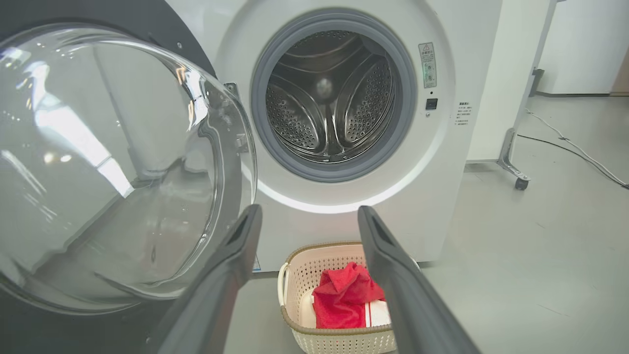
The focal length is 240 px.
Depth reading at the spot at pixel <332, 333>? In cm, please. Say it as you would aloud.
Thirty-seven centimetres
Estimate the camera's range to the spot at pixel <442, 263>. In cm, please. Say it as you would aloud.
Sixty-six centimetres
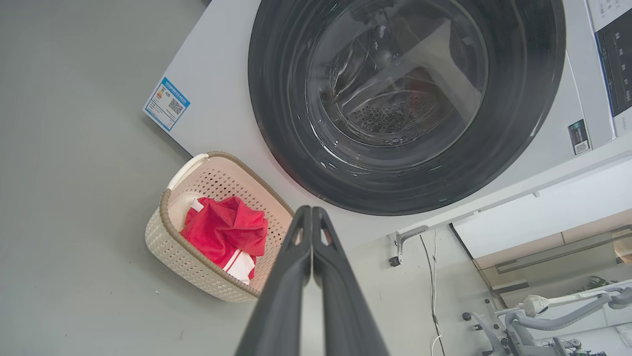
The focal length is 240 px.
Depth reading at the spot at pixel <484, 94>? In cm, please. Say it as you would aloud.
Thirty-seven centimetres
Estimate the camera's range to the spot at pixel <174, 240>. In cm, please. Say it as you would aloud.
Thirty-two centimetres
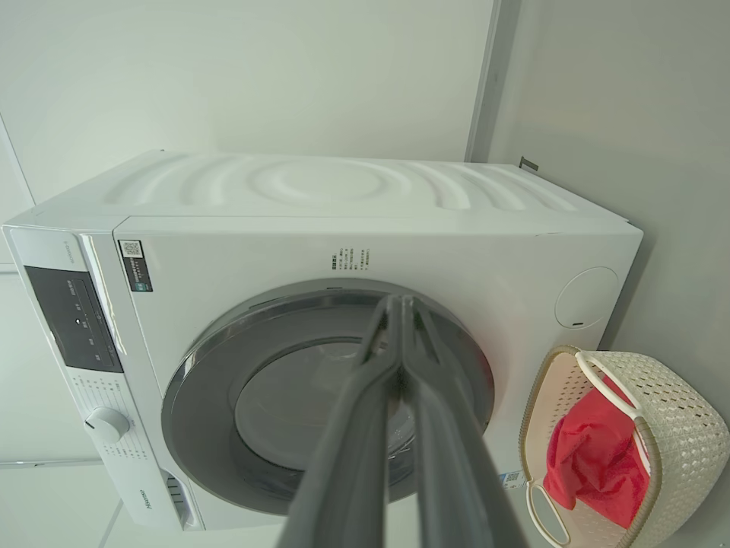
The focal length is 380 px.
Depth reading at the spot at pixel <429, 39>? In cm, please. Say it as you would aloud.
Sixty-nine centimetres
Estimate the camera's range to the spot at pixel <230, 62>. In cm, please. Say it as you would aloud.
Sixty-six centimetres
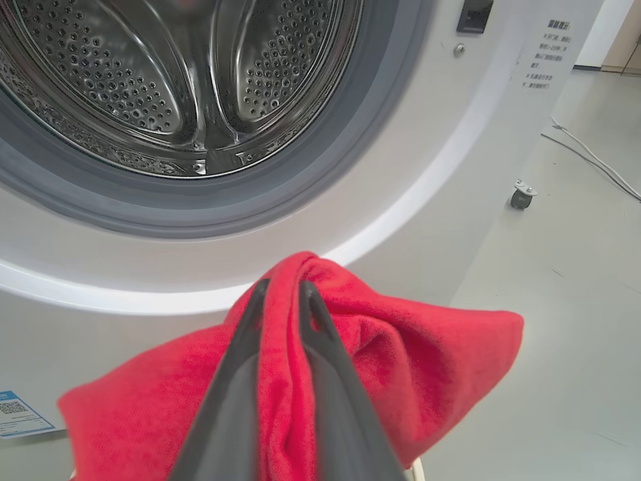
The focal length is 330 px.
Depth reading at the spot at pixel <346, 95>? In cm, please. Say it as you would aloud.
Twenty-four centimetres
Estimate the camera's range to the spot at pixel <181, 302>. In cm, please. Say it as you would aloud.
Twenty-nine centimetres
